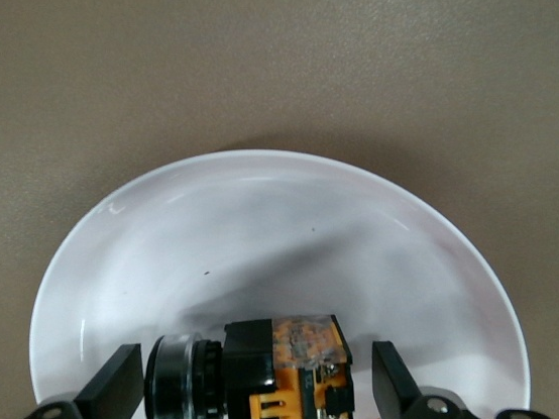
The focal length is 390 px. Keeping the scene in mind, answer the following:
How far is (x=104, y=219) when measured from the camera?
13.9 centimetres

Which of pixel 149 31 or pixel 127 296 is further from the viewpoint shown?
pixel 127 296

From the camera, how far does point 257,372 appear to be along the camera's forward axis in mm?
126

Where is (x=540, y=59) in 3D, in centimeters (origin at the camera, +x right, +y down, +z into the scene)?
(8.5, -4.9, 12.5)

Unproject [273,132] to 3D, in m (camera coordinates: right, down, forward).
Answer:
(-0.002, -0.028, 0.141)

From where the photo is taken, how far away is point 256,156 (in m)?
0.128

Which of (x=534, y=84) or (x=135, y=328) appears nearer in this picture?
(x=534, y=84)

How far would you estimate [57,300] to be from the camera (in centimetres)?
14.9

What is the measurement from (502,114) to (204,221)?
11.1 cm

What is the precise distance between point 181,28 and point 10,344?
157mm

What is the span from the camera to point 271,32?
0.434 feet

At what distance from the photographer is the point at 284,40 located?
5.22 inches

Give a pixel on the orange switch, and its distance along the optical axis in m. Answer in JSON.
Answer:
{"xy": [261, 378], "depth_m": 0.125}

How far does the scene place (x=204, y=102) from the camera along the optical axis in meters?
0.141

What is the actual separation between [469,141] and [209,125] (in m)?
0.092

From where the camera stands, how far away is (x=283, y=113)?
13.9cm

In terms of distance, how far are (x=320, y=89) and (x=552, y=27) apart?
7.6cm
